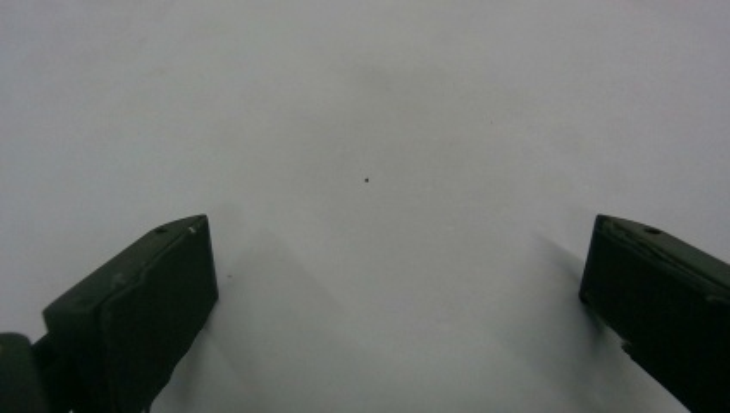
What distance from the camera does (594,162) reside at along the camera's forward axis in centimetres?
11.2

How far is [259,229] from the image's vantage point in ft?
0.34

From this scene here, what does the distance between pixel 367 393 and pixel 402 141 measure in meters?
0.07

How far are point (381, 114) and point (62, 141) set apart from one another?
0.10 metres

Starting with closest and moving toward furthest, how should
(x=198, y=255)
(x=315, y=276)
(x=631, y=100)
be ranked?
1. (x=198, y=255)
2. (x=315, y=276)
3. (x=631, y=100)

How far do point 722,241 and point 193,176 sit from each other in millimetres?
150

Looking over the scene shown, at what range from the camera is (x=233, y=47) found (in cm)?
13.4

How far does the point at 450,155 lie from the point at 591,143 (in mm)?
44

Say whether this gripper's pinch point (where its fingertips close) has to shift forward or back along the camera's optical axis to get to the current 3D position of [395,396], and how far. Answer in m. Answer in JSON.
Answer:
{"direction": "back", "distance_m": 0.026}

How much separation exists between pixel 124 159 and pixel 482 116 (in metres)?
0.11

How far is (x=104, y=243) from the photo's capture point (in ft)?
0.34

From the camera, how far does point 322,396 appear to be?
0.283 ft

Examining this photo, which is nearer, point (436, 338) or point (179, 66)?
point (436, 338)

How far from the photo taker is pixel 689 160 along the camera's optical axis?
112 mm

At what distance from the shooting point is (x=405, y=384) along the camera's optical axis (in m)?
0.09

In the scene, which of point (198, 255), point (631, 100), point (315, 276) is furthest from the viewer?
point (631, 100)

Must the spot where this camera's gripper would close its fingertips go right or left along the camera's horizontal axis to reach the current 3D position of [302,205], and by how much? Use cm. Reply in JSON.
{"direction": "left", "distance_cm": 2.7}

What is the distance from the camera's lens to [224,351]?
0.297 feet

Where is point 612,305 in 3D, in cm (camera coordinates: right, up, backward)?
(5.0, -2.0, -7.5)

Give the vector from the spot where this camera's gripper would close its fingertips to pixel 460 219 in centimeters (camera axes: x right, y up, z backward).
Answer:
(1.8, 0.3, 0.8)

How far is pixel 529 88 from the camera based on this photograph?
125 mm

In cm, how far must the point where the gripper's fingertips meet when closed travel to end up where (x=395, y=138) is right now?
2.8

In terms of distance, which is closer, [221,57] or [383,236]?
[383,236]

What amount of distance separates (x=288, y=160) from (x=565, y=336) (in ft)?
0.29

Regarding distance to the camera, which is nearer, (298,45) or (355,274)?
(355,274)

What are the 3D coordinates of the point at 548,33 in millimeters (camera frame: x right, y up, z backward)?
(67, 63, -136)

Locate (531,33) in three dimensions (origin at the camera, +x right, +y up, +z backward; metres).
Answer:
(0.061, 0.063, -0.136)
